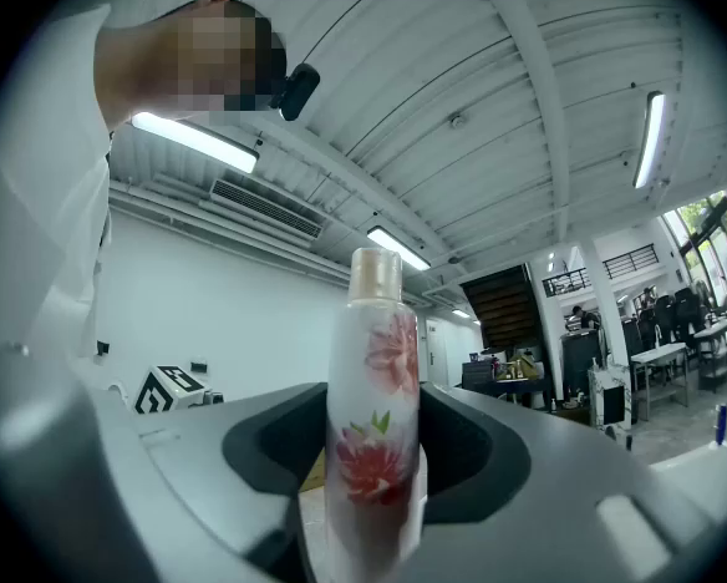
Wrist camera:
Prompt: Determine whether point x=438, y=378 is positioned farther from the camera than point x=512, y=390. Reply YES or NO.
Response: YES

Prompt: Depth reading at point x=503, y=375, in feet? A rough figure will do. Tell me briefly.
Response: Maybe 7 feet.

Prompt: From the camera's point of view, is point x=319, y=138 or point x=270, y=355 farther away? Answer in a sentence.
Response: Point x=270, y=355 is further.

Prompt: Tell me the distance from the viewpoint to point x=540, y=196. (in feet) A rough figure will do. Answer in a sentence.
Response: That's 5 feet.

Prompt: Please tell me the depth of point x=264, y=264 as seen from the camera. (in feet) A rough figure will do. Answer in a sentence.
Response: It's about 8 feet away.

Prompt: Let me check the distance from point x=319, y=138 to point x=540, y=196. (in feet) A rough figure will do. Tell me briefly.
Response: 8 feet

